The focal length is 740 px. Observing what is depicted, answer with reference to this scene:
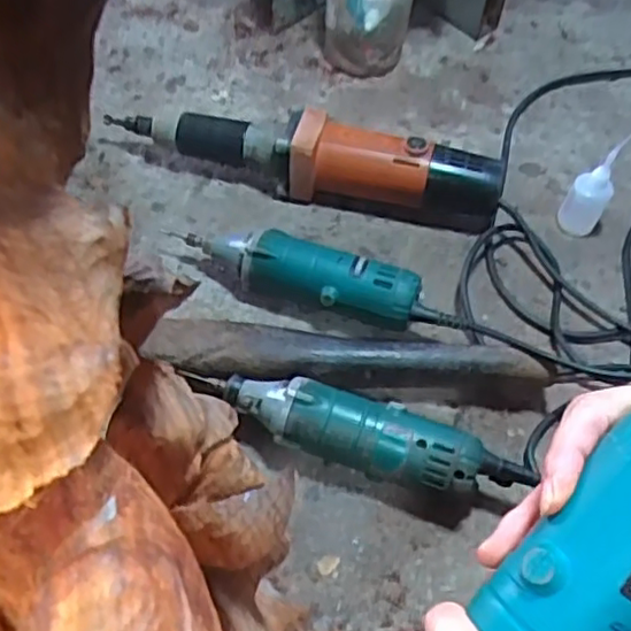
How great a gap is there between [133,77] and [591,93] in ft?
1.712

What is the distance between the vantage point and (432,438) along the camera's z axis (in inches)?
20.63

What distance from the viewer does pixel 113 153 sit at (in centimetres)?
78.2

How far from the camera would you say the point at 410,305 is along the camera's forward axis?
0.624 meters

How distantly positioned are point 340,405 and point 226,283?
0.622 ft

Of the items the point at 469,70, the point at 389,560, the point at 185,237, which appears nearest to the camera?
the point at 389,560

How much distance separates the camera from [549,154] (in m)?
0.806

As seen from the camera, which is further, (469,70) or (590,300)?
(469,70)

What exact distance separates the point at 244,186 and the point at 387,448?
348 mm

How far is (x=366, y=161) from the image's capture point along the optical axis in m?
0.707

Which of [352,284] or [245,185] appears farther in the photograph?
[245,185]

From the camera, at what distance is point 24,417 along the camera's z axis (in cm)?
8.4

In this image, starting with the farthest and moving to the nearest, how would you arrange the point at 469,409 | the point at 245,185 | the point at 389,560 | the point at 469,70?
the point at 469,70 → the point at 245,185 → the point at 469,409 → the point at 389,560

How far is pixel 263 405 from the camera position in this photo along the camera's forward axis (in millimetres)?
551

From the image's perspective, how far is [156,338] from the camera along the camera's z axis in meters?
0.574

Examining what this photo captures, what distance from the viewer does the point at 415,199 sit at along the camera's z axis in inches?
28.36

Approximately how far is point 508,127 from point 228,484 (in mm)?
729

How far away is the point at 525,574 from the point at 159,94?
74.4 centimetres

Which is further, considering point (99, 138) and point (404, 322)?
point (99, 138)

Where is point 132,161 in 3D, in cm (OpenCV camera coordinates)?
(-18.9, -15.7, 78.2)

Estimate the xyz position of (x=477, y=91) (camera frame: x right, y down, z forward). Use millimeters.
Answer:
(184, -253, 872)

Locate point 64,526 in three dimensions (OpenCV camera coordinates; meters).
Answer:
(-0.033, 0.028, 0.095)

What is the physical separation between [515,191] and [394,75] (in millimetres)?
227
